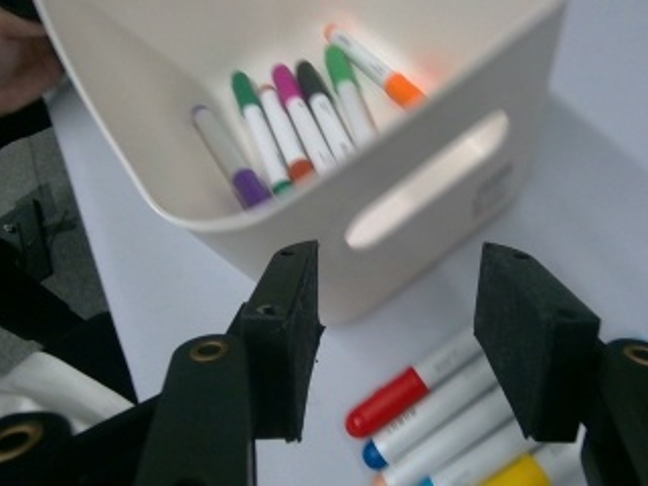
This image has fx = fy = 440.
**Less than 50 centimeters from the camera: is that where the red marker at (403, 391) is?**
Yep

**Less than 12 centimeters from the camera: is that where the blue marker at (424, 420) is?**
Nope

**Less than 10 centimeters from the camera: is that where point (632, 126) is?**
Nope

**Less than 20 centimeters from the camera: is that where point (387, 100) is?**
Nope

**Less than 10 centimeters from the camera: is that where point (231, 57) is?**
Nope

